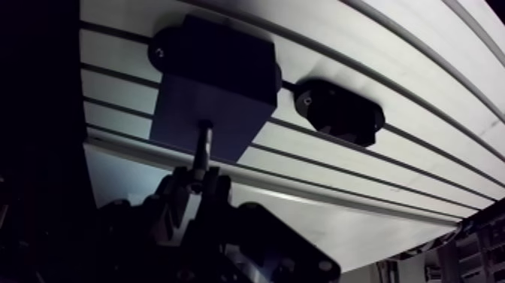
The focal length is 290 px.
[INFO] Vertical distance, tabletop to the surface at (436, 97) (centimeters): 0.0
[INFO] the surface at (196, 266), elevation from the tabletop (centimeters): 18.0
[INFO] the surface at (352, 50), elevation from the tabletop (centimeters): 0.0
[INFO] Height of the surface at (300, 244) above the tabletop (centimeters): 16.7
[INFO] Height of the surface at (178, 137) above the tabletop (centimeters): 7.1
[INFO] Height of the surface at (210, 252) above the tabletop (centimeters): 17.4
